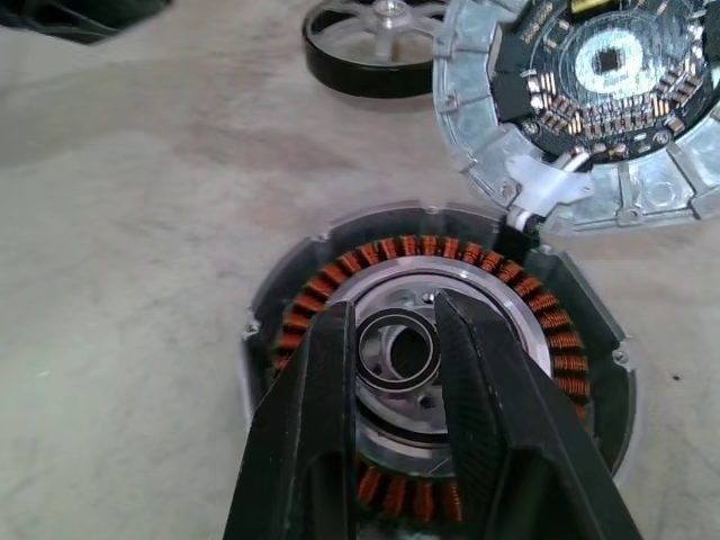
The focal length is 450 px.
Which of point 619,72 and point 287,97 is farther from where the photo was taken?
point 287,97

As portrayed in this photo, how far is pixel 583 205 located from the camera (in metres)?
0.10

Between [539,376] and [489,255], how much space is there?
0.172 ft

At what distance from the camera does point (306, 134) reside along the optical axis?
6.89 inches

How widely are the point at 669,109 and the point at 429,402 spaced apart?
8.5 centimetres

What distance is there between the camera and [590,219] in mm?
105

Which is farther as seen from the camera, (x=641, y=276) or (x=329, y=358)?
(x=641, y=276)

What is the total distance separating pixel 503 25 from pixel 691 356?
3.84 inches

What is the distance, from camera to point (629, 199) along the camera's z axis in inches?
3.95

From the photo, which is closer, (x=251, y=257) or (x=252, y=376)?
(x=252, y=376)

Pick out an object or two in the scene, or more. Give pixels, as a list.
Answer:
- small metal ring (395, 348)

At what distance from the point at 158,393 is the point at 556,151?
11.9 cm

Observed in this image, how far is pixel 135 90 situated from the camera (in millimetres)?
200

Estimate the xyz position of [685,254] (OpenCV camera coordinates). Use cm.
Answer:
(9.9, -0.4, 13.1)

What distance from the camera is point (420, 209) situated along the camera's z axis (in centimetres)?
11.9

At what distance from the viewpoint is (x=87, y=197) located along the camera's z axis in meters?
0.16

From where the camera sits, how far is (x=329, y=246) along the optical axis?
0.12 meters

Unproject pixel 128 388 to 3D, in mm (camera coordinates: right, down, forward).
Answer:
(-60, 32, 117)
